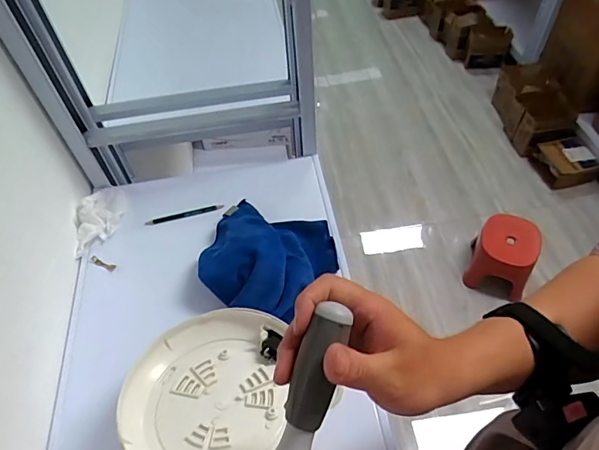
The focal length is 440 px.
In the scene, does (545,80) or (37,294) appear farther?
(545,80)

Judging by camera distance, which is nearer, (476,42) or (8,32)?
(8,32)

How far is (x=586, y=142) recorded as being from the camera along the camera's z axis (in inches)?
78.57

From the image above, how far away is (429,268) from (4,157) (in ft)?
5.540

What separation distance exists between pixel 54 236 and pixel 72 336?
170mm

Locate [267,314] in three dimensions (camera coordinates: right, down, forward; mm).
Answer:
(-41, 112, 558)

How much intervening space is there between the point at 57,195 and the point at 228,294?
1.074 feet

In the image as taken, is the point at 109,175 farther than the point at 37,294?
Yes

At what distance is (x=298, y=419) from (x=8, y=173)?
57.5 cm

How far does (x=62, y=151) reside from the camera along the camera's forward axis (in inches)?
28.19

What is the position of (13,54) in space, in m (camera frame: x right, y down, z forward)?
(-0.383, -0.228, 0.589)

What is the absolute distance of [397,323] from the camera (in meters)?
0.312

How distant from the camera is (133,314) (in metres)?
0.641

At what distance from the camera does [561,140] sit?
202.0 cm

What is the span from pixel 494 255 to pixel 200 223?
1.211m

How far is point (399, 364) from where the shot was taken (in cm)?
29.6

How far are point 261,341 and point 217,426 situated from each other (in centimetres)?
10.7

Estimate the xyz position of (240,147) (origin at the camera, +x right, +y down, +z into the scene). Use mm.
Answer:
(-115, -150, 852)

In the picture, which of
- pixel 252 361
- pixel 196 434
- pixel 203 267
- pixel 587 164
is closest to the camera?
pixel 196 434

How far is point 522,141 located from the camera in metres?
2.092

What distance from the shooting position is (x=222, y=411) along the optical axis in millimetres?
481

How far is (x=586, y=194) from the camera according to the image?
2.033 meters

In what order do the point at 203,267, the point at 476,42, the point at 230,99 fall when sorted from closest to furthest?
1. the point at 203,267
2. the point at 230,99
3. the point at 476,42
